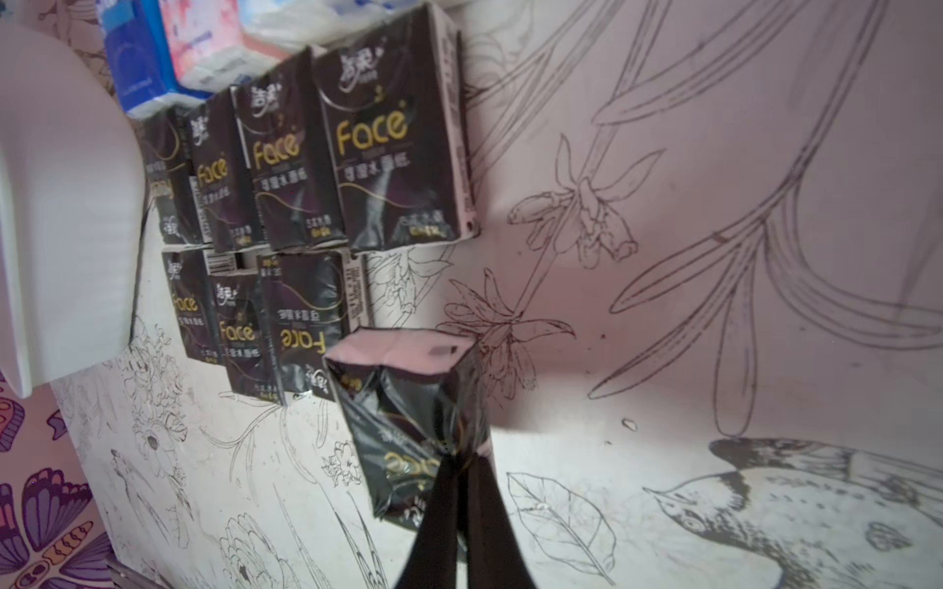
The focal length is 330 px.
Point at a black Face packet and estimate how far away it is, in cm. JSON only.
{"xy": [312, 283], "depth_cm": 13.3}
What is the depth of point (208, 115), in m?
0.145
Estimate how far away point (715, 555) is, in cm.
10.5
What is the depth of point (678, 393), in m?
0.101
